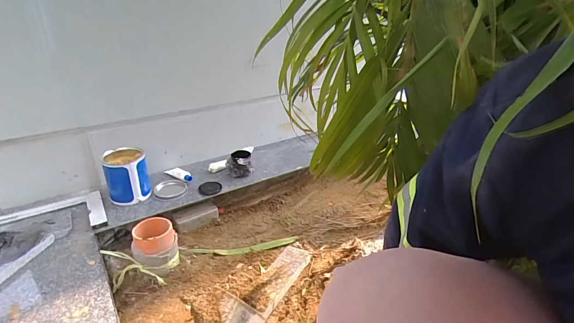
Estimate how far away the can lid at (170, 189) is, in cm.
92.0
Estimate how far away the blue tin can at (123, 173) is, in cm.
86.5
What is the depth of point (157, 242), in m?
0.703
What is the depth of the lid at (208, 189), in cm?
93.2
